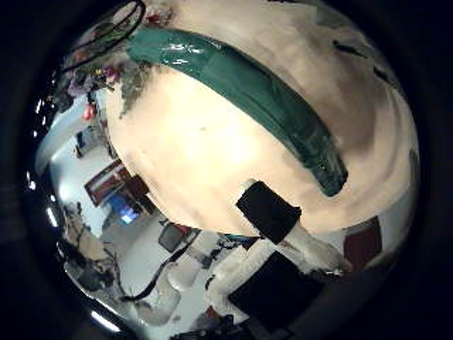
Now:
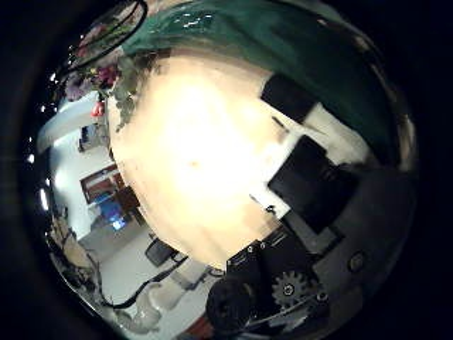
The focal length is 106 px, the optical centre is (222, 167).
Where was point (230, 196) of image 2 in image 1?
[236, 150]
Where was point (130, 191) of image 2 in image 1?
[138, 179]
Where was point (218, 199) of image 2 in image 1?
[227, 155]
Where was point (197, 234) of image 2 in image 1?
[209, 199]
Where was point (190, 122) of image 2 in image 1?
[198, 95]
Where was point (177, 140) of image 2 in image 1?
[187, 112]
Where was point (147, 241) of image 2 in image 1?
[159, 229]
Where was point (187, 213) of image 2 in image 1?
[199, 179]
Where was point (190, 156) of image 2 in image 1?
[200, 123]
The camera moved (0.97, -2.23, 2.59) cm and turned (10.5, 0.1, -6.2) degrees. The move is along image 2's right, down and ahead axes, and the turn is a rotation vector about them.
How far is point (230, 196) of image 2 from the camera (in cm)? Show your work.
Same point in image 1: (236, 150)
Lens distortion: small
Without the rotation = (236, 150) rotated by (-10.5, -0.1, 6.2) degrees = (236, 171)
Disparity in y = 171 − 196 = -25 px
Pixels from centre = 171 − 167 = 4 px
Depth = (focal length × move down − pixels from centre × move ahead) / disparity = (106 × (-2.23) − 4 × 2.59) / (-25) = (-236.38 − 10.36) / (-25) = -246.74 / (-25) = 9.9 cm
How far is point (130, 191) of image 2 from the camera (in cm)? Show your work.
Same point in image 1: (138, 179)
Lens distortion: too large to triangulate
Depth by eye ≈ 39.1 cm
